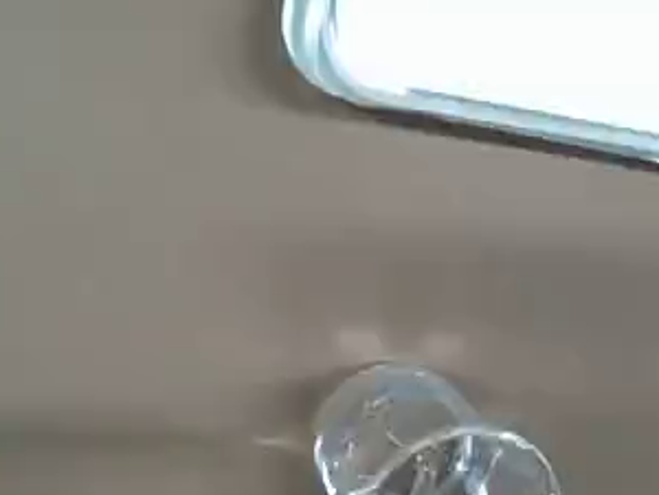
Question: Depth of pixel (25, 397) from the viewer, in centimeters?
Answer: In camera coordinates, pixel (25, 397) has a depth of 26 centimeters.

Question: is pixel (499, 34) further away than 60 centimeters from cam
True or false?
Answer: false

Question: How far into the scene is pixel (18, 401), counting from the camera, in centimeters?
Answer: Pixel (18, 401) is at a depth of 26 centimeters.

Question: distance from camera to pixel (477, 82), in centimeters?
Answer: The distance from the camera to pixel (477, 82) is 24 centimeters.

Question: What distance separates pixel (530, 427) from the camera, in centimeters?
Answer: Pixel (530, 427) has a depth from the camera of 30 centimeters.

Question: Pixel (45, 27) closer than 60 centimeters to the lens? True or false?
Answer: true

